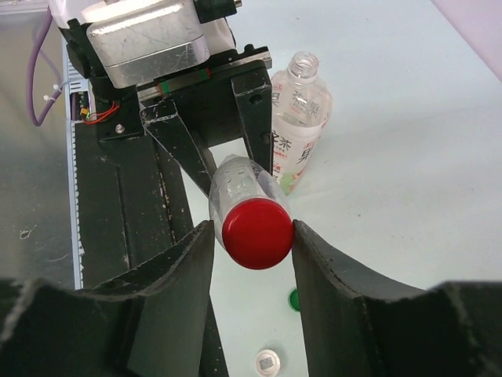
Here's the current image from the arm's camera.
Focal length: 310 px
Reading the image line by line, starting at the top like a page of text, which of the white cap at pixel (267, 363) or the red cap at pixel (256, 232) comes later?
The white cap
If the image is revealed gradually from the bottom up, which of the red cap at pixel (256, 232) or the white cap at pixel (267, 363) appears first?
The white cap
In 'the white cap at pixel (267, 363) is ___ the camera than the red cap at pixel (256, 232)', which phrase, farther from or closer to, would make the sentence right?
Farther from
